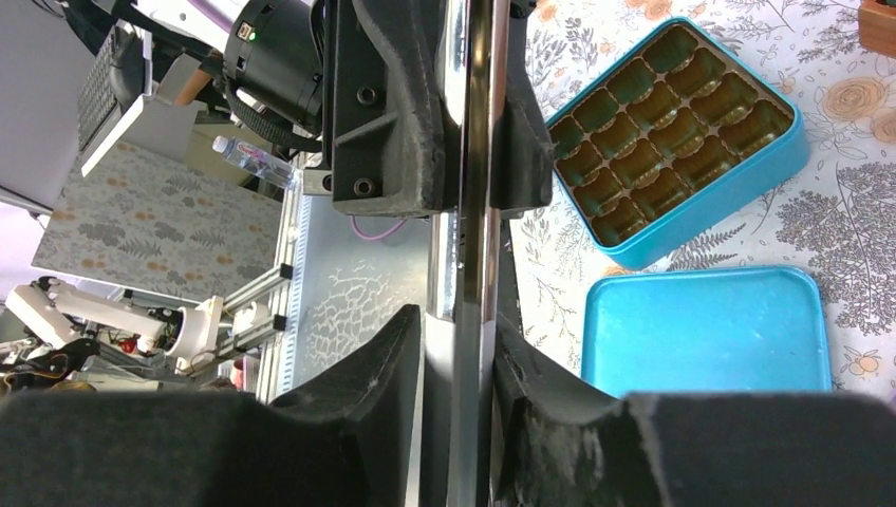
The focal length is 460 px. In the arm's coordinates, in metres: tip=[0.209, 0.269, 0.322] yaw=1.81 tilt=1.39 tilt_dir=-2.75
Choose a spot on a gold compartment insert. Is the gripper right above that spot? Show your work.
Gold compartment insert: pixel (676, 106)
Spot straight below the gripper: (705, 413)
Gap right in the picture ≈ 0.045 m (measured in the arm's xy plane; from this camera angle, the point appears left of the landing spot)
Gap up in the picture ≈ 0.265 m
Picture right, in the arm's axes = (cos(yaw), sin(yaw)) = (cos(1.81), sin(1.81)) = (-0.237, 0.972)
Picture up, in the arm's axes = (-sin(yaw), cos(yaw)) = (-0.972, -0.237)
Move = gap right × picture right + gap up × picture up = 0.045 × (-0.237, 0.972) + 0.265 × (-0.972, -0.237) = (-0.268, -0.019) m
New position = tip + move = (0.209, 0.269) + (-0.268, -0.019) = (-0.059, 0.250) m
Length of the move = √((-0.268)² + (-0.019)²) = 0.269 m
Lined up (within 0.02 m)? 0.269 ≥ 0.02, so no
